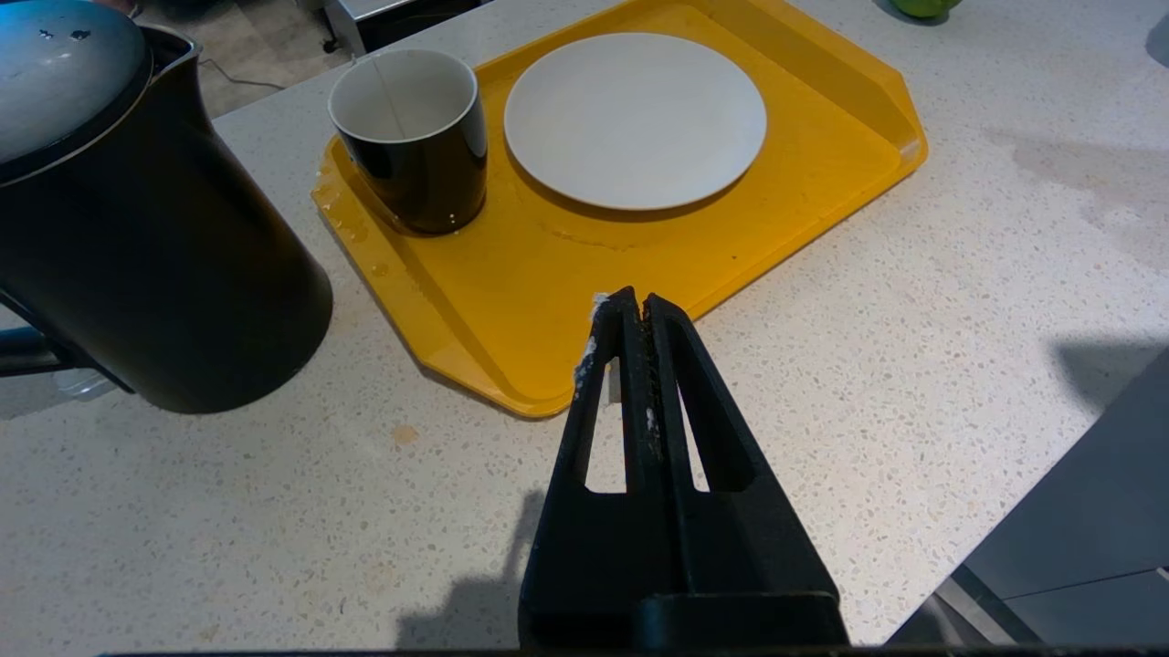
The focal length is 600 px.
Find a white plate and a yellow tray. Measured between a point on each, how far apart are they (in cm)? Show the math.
White plate: at (635, 119), depth ≈ 49.0 cm
Yellow tray: at (493, 300), depth ≈ 41.2 cm
Offset across the image ≈ 18.6 cm
Depth offset = 49.0 - 41.2 = 7.8 cm
Straight-line distance = sqrt(offset across the image^2 + depth offset^2) = sqrt(18.6^2 + 7.8^2) = 20.2 cm
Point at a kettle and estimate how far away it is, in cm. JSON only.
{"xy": [138, 237], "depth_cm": 27.4}
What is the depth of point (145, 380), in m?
0.347
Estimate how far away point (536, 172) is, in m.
0.450
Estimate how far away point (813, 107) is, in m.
0.511
